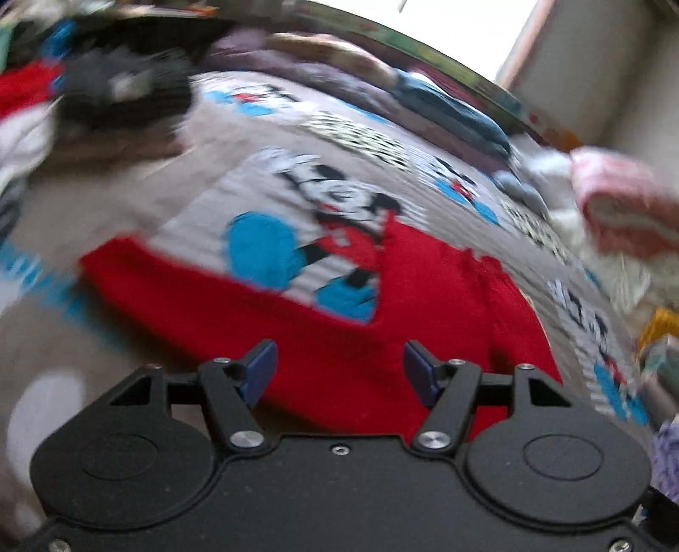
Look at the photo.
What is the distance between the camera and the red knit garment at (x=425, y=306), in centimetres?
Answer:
I'd say 30.6cm.
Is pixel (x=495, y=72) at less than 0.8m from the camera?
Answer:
Nope.
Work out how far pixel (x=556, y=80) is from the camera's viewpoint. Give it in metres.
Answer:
Roughly 1.255m.
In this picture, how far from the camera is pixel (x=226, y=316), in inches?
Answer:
It's 8.1in away.
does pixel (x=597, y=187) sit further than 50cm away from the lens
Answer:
Yep.
